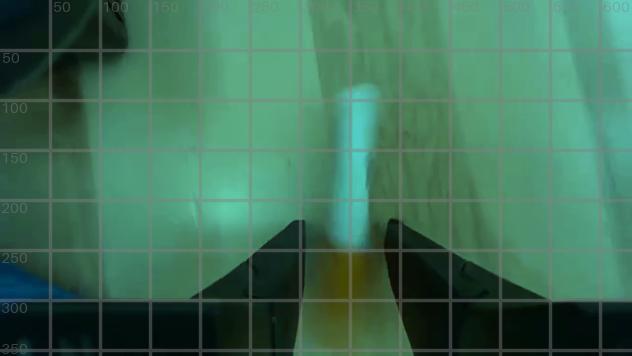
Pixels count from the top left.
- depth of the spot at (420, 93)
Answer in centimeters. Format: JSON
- {"result_cm": 11.3}
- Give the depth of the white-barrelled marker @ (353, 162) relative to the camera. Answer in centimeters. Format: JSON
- {"result_cm": 11.2}
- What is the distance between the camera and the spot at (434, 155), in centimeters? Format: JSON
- {"result_cm": 11.2}
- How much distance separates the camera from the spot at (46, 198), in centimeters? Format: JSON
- {"result_cm": 11.4}
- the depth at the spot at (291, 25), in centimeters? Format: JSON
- {"result_cm": 11.6}
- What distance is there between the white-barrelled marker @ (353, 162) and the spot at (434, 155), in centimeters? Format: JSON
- {"result_cm": 2.9}
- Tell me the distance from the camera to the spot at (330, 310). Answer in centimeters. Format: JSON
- {"result_cm": 11.1}
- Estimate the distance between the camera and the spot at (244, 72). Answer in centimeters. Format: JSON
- {"result_cm": 11.5}
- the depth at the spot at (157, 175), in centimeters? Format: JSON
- {"result_cm": 11.4}
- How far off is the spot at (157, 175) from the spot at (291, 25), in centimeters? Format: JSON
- {"result_cm": 7.2}
